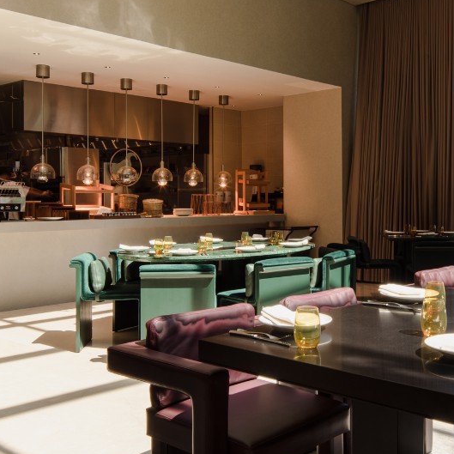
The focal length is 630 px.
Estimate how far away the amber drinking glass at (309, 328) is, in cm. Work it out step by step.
Opposite edges: (307, 305), (307, 349)
Actual size parallel to the image plane ≈ 13.2 cm
Size in pixels = 349 - 305 = 44 px
Distance from the camera = focal length * actual size / size in pixels = 630 * 13.2 / 44 = 189.0 cm
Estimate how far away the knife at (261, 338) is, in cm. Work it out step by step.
Opposite edges: (228, 332), (292, 342)
Actual size parallel to the image plane ≈ 21.0 cm
Size in pixels = sqrt((292 - 228)^2 + (342 - 332)^2) = 65 px
Distance from the camera = focal length * actual size / size in pixels = 630 * 21.0 / 65 = 203.5 cm
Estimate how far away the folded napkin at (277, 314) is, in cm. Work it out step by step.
Opposite edges: (260, 312), (295, 317)
Actual size parallel to the image plane ≈ 12.2 cm
Size in pixels = sqrt((295 - 260)^2 + (317 - 312)^2) = 35 px
Distance from the camera = focal length * actual size / size in pixels = 630 * 12.2 / 35 = 219.6 cm
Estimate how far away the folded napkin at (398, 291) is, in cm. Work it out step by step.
Opposite edges: (378, 288), (424, 293)
Actual size parallel to the image plane ≈ 20.8 cm
Size in pixels = sqrt((424 - 378)^2 + (293 - 288)^2) = 46 px
Distance from the camera = focal length * actual size / size in pixels = 630 * 20.8 / 46 = 284.9 cm
